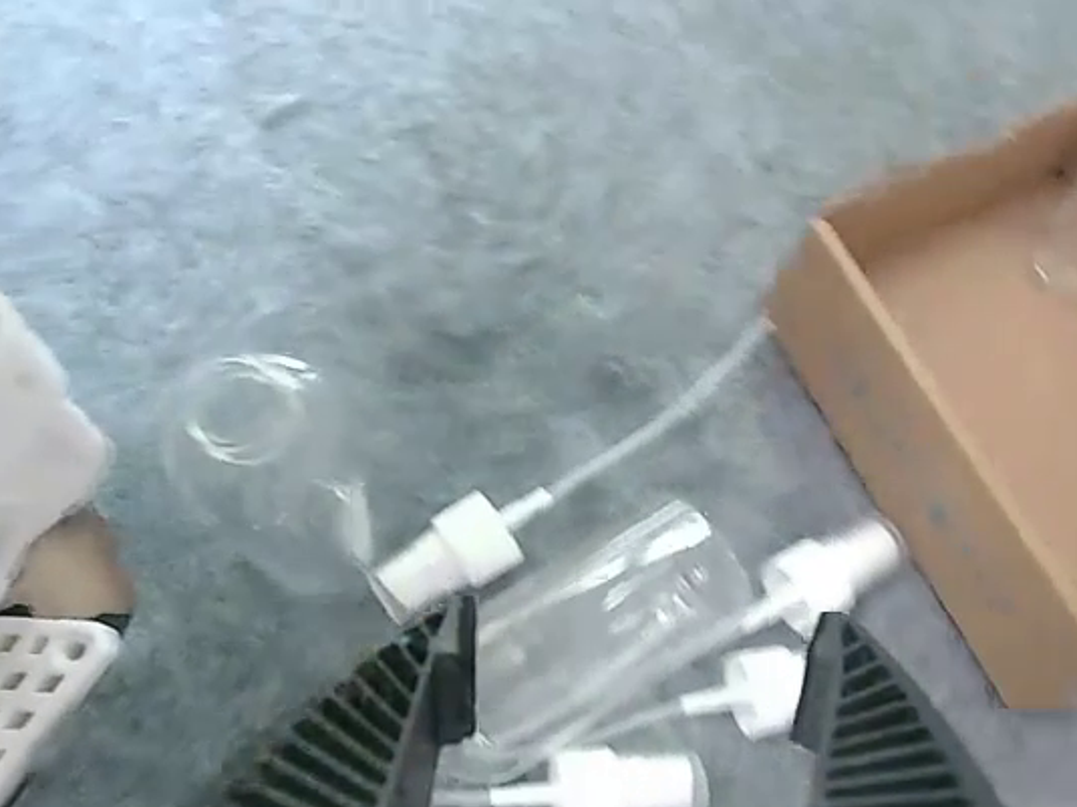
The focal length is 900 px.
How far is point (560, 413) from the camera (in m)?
0.301
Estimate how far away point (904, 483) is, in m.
0.289
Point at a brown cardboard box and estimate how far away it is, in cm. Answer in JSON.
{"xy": [1007, 413], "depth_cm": 32.8}
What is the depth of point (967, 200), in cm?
33.6
